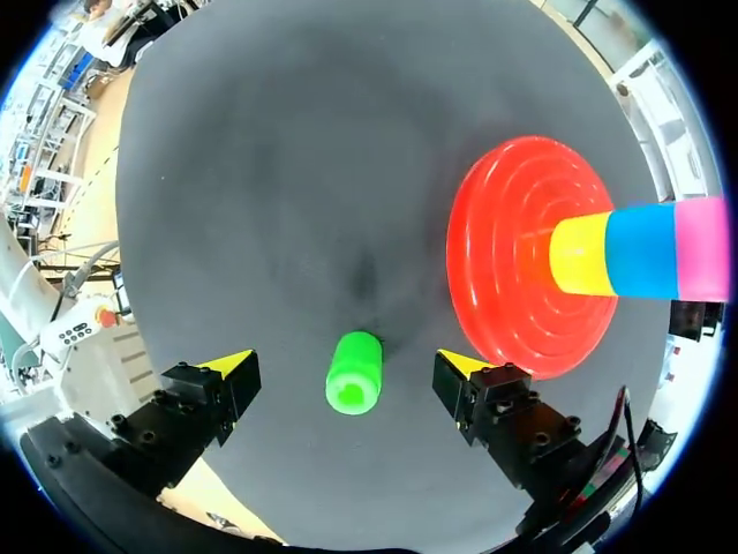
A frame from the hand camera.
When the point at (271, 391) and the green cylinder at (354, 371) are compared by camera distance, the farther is the point at (271, 391).
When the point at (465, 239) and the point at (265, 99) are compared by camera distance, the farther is the point at (265, 99).
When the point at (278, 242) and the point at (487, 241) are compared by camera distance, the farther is the point at (278, 242).
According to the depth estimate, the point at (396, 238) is 13.8cm from the camera.
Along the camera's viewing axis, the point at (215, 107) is 14.9cm out.
